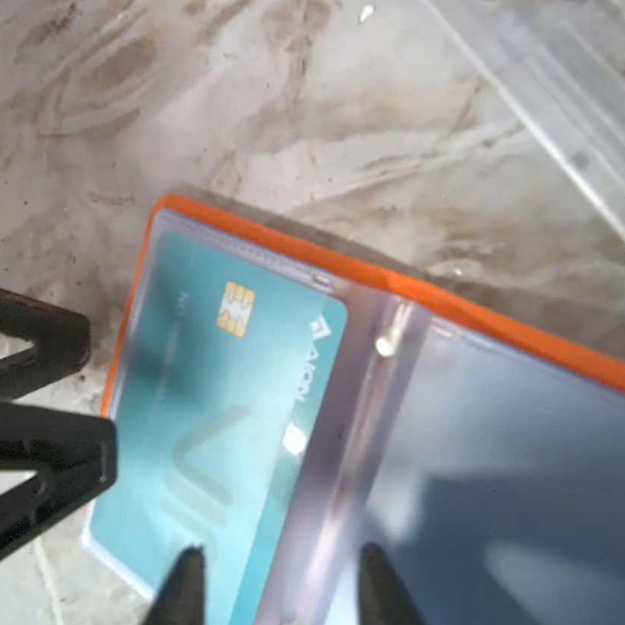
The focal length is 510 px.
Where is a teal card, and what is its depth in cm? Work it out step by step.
Location: (229, 350)
Edge pixels: (154, 588), (255, 264)
Apparent size = sqrt((255 - 154)^2 + (588 - 264)^2) = 339 px
Real size ≈ 8.5 cm
Depth = focal length * real size / apparent size = 510 * 8.5 / 339 = 12.8 cm
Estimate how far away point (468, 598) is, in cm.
10.1
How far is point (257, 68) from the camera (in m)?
0.129
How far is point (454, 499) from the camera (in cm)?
10.2
